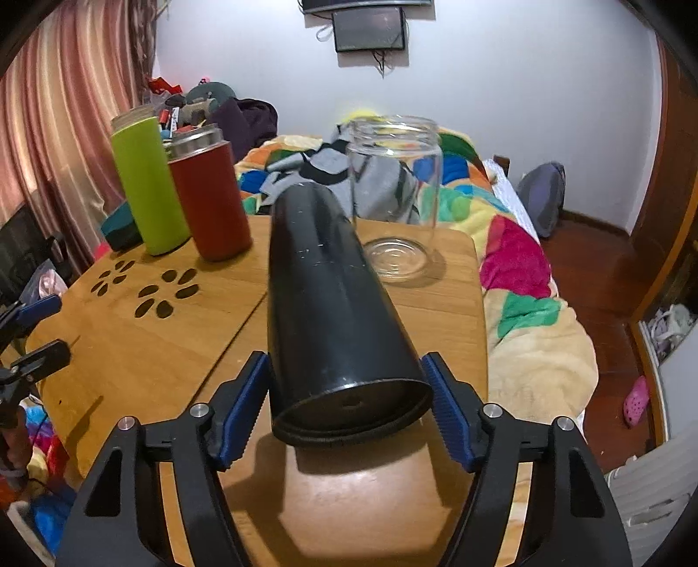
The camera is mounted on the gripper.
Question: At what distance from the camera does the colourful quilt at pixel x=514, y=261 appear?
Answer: 14 in

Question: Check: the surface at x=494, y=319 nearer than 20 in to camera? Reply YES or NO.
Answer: YES

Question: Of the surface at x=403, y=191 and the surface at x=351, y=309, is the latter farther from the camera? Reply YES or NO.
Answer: NO

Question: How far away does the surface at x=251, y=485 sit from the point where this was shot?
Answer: 4 in

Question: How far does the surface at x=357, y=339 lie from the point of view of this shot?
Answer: 4 in

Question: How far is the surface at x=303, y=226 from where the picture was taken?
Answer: 6 in

